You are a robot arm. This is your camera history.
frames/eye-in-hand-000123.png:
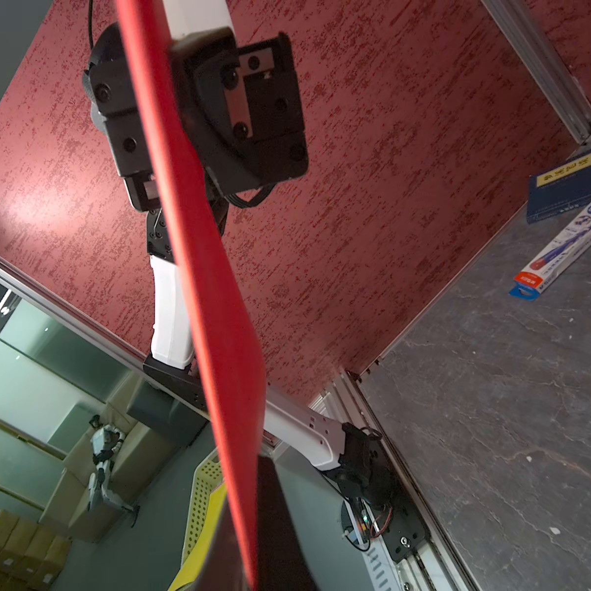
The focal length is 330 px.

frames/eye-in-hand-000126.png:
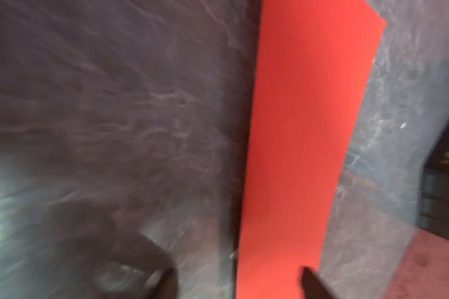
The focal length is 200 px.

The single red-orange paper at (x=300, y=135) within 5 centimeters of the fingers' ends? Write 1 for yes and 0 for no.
0

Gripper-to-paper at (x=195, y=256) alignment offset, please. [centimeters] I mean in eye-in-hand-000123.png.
Needs 1 centimeter left and 6 centimeters up to point at the paper at (x=195, y=256).

